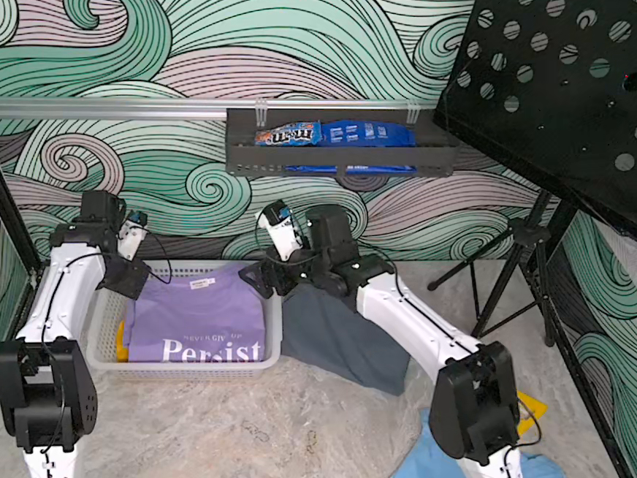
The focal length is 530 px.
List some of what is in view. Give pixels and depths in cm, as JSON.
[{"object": "blue candy packet", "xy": [355, 133], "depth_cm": 93.7}, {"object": "black perforated music stand", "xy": [604, 77], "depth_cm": 66.0}]
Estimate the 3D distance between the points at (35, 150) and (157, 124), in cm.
25.3
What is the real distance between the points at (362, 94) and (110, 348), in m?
0.668
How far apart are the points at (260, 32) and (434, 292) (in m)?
0.647
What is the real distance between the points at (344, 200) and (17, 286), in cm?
77.1
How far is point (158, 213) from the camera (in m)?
1.186
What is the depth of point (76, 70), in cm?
94.5
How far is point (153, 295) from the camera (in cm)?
109.0
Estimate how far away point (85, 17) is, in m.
0.862
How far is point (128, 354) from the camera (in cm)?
98.5
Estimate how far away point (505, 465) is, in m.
0.635
